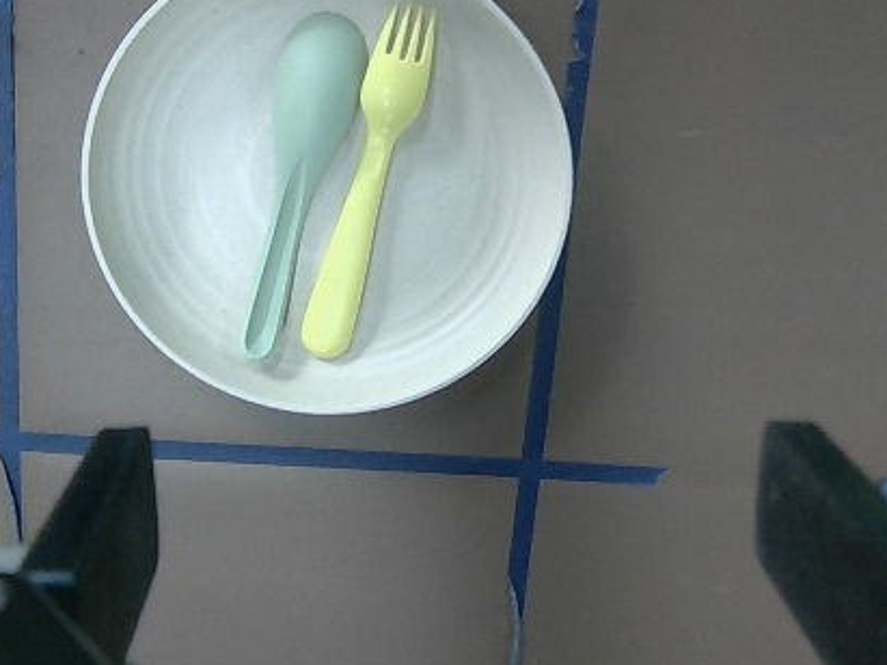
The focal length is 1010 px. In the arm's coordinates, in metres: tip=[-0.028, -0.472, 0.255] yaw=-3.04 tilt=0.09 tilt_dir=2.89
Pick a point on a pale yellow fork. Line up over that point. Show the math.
Pale yellow fork: pixel (367, 214)
Spot straight below the gripper: (369, 149)
Error right in the picture ≈ -0.001 m
Error up in the picture ≈ -0.027 m
Picture right, in the arm's axes = (cos(yaw), sin(yaw)) = (cos(-3.04), sin(-3.04)) = (-0.995, -0.101)
Picture up, in the arm's axes = (-sin(yaw), cos(yaw)) = (0.101, -0.995)
Move = error right × picture right + error up × picture up = -0.001 × (-0.995, -0.101) + (-0.027) × (0.101, -0.995) = (-0.002, 0.027) m
Goal = tip + move = (-0.028, -0.472) + (-0.002, 0.027) = (-0.030, -0.445) m
Distance to move = √((-0.002)² + 0.027²) = 0.027 m
Lined up already (within 0.02 m)? 0.027 ≥ 0.02, so no
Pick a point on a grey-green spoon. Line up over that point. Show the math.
Grey-green spoon: pixel (292, 156)
Spot straight below the gripper: (369, 149)
Error right in the picture ≈ -0.031 m
Error up in the picture ≈ -0.001 m
Picture right, in the arm's axes = (cos(yaw), sin(yaw)) = (cos(-3.04), sin(-3.04)) = (-0.995, -0.101)
Picture up, in the arm's axes = (-sin(yaw), cos(yaw)) = (0.101, -0.995)
Move = error right × picture right + error up × picture up = -0.031 × (-0.995, -0.101) + (-0.001) × (0.101, -0.995) = (0.031, 0.004) m
Goal = tip + move = (-0.028, -0.472) + (0.031, 0.004) = (0.003, -0.468) m
Distance to move = √(0.031² + 0.004²) = 0.031 m
Lined up already (within 0.02 m)? 0.031 ≥ 0.02, so no
